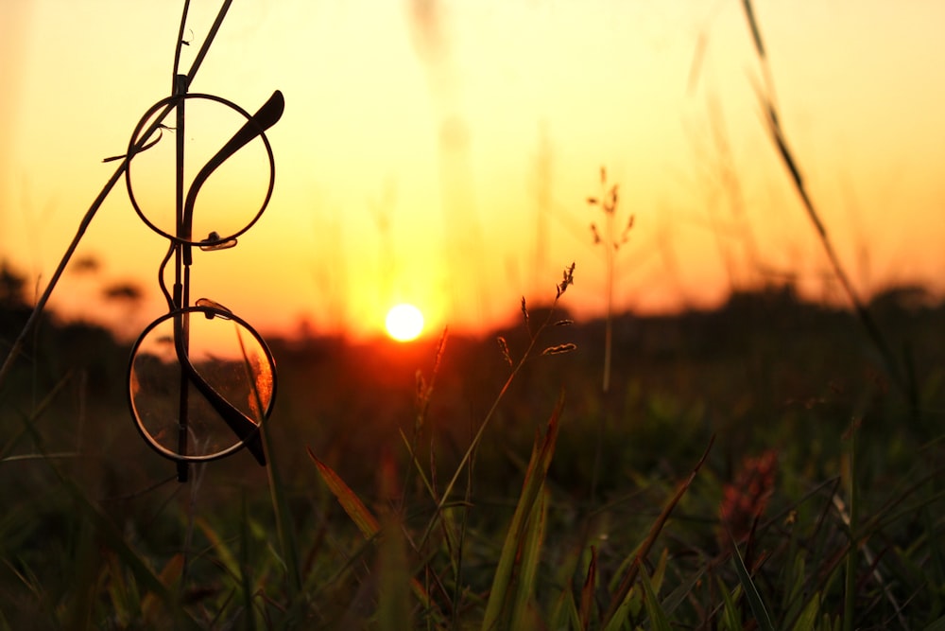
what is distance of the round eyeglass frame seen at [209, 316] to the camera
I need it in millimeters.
About 421 millimetres.
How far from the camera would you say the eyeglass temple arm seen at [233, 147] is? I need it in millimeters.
About 431 millimetres.
